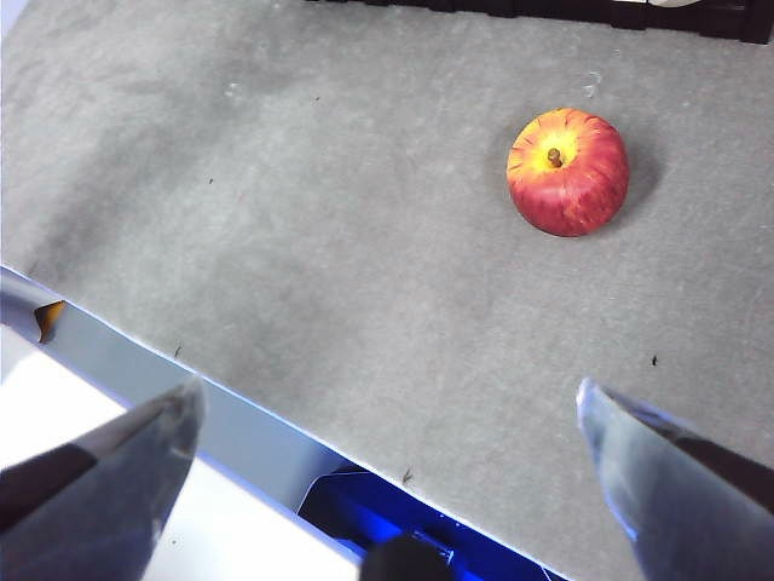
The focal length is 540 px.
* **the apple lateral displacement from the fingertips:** Right: 10 cm.
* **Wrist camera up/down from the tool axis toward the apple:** Up.
